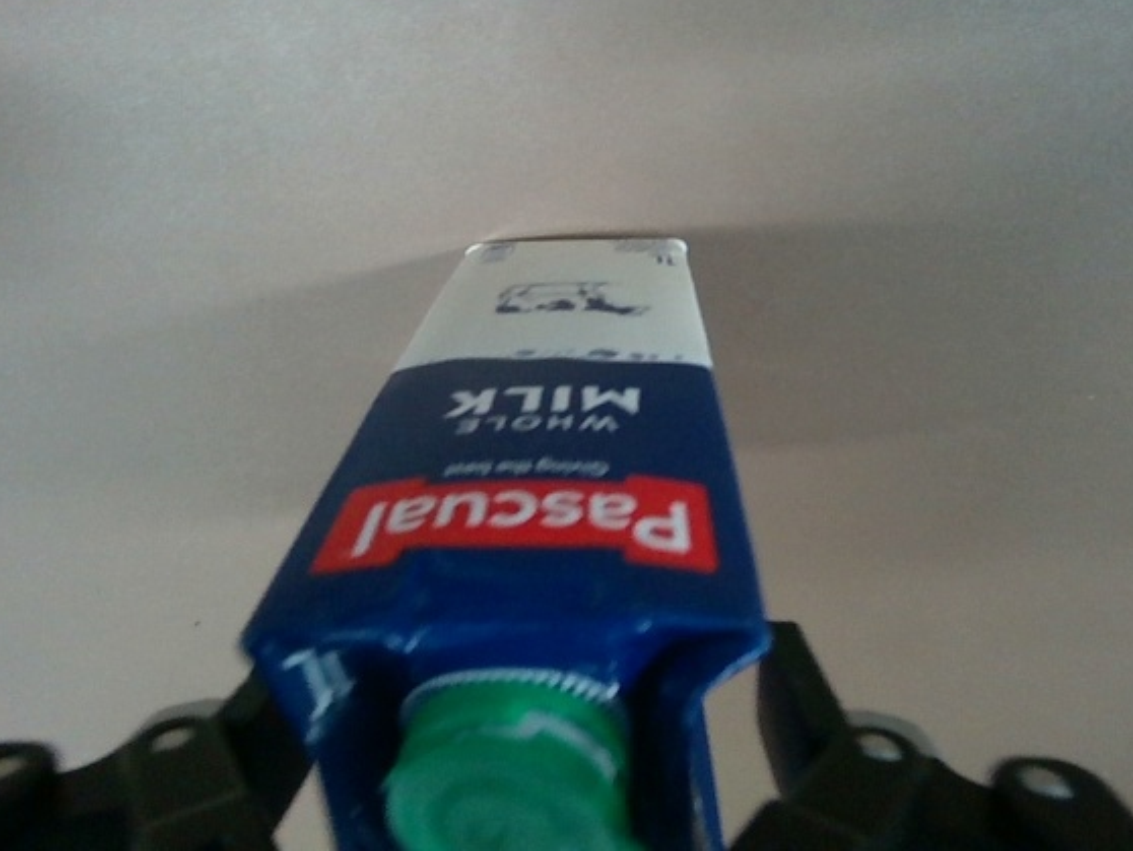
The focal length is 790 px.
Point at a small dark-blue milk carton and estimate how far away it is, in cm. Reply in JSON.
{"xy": [532, 486], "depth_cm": 12.6}
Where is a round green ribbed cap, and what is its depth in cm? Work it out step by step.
Pixel: (502, 791)
Opposite edges: (396, 760), (628, 760)
Apparent size = 628 - 396 = 232 px
Actual size: about 2.9 cm
Distance = focal length * actual size / apparent size = 790 * 2.9 / 232 = 9.9 cm
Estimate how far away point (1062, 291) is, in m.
0.276
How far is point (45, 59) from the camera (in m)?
0.245
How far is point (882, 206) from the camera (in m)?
0.264
